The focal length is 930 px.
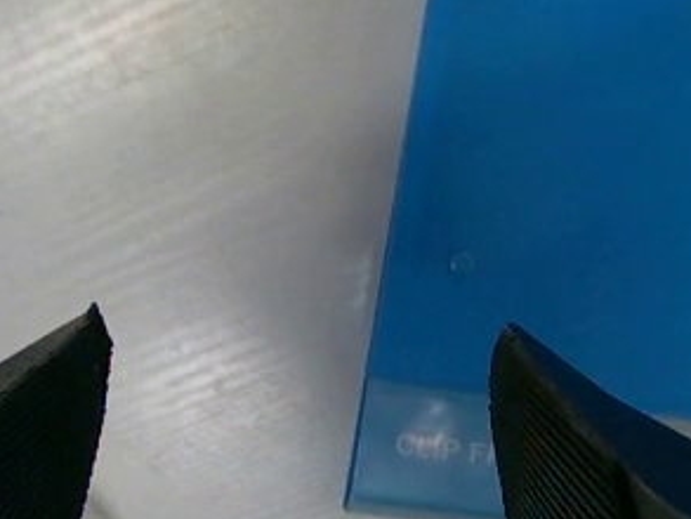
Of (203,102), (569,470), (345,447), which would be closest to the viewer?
(569,470)

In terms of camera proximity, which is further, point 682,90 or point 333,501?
point 333,501

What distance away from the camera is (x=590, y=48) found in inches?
10.44

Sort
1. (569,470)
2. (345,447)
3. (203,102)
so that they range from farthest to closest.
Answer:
(345,447) → (203,102) → (569,470)

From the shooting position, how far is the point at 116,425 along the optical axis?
0.285 meters

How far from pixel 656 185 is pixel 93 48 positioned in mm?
169

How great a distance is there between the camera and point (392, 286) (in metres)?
0.272

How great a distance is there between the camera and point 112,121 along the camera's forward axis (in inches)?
10.50

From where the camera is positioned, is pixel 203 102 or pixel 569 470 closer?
pixel 569 470

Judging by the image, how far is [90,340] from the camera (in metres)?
0.140

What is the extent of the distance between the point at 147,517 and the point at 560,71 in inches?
7.30

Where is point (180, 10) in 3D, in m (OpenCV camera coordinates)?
(-0.047, -0.072, 0.262)

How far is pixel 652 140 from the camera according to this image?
0.270 metres

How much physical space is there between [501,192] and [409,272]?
3.6 cm

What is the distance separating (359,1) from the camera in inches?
10.43

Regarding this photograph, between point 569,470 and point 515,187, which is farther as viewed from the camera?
point 515,187

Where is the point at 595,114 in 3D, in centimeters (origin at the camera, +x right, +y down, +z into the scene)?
(7.3, -4.2, 26.8)

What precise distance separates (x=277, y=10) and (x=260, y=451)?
0.134m

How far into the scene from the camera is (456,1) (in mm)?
260

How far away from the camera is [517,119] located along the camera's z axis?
26.7 cm

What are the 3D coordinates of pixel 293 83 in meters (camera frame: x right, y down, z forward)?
(-0.015, -0.051, 0.268)

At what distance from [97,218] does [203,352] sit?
0.051 m

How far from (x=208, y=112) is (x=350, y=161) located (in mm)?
44
